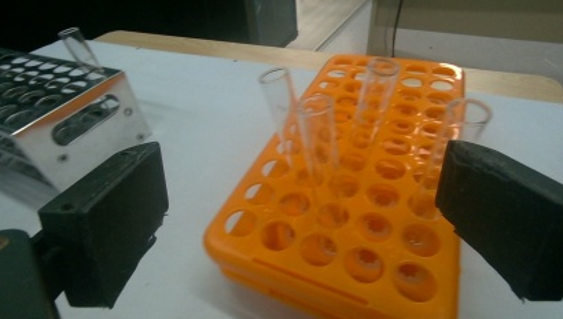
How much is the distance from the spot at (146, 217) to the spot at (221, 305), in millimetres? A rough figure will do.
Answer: 122
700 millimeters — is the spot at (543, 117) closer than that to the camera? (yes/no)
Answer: yes
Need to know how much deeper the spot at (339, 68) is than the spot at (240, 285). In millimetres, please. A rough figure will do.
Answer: 99
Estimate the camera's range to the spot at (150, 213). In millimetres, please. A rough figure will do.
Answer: 84
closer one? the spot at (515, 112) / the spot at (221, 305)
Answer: spot at (221, 305)
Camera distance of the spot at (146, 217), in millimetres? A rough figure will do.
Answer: 82
